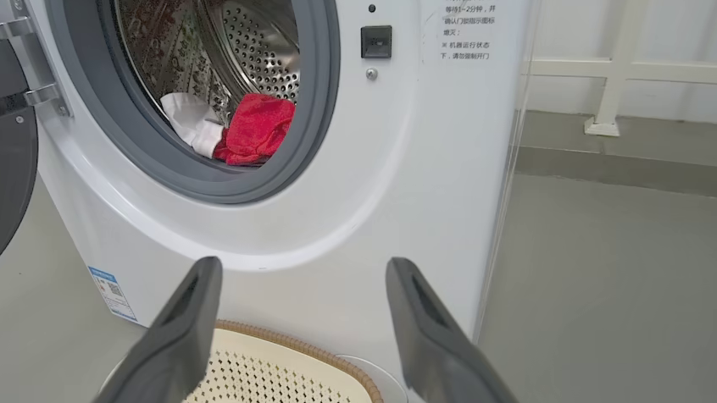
Along the viewing direction, how far away is the basket located at (299,397) (inches)?
20.1
Is the clothes located at (257,128) nearer to the point the photo was taken from than the white railing located at (613,76)? Answer yes or no.
yes
Who's farther from the camera here, point (408,81) or point (63,48)?
point (63,48)
